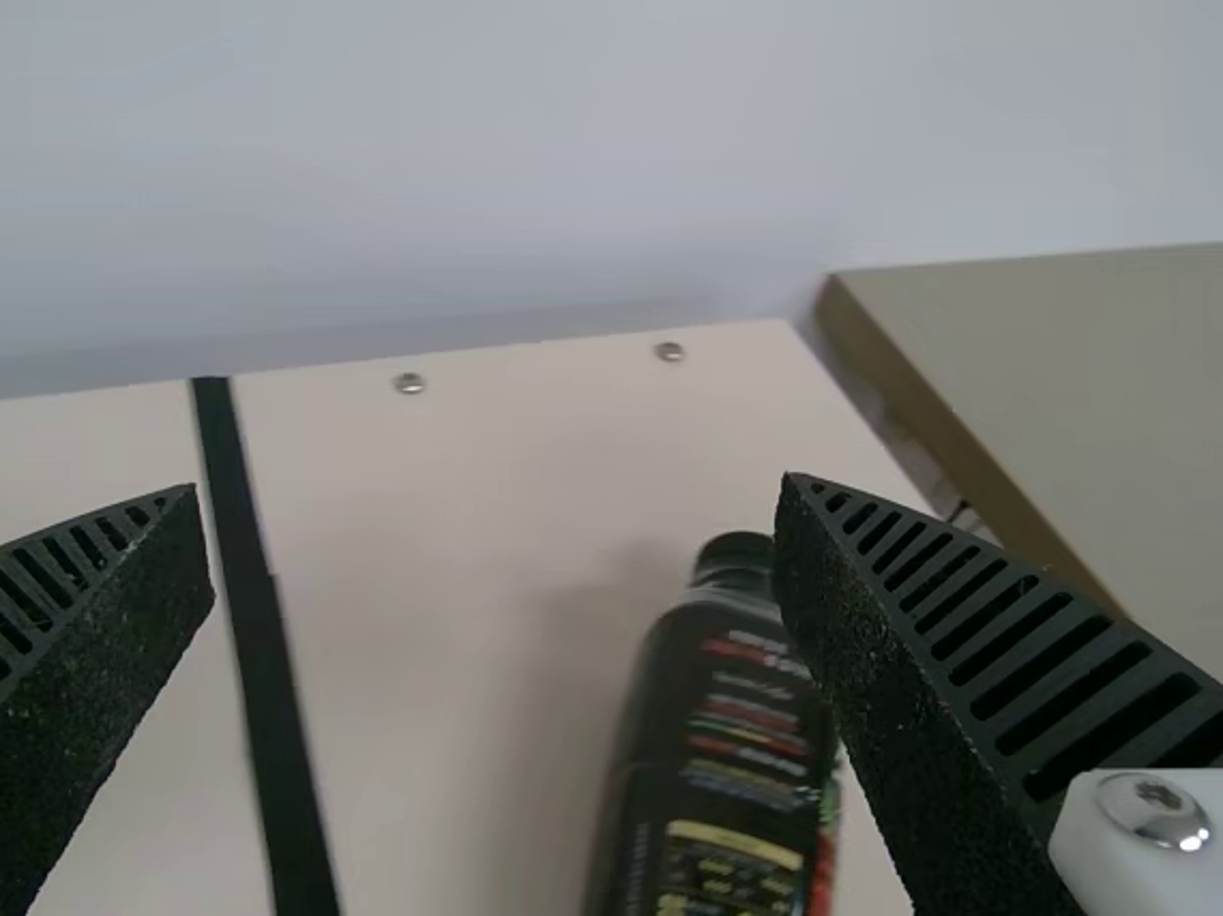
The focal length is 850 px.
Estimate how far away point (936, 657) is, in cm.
8.2
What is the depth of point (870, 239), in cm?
51.9
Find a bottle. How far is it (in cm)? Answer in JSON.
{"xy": [715, 848], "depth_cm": 21.9}
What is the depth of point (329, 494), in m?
0.347
